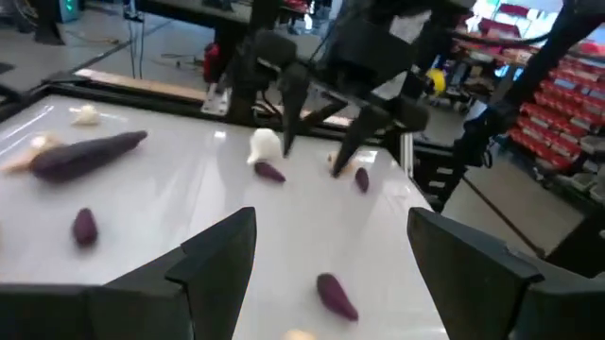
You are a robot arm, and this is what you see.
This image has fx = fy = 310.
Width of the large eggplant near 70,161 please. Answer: 1.6in
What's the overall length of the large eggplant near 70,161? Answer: 5.6in
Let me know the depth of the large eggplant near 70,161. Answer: 15.3in
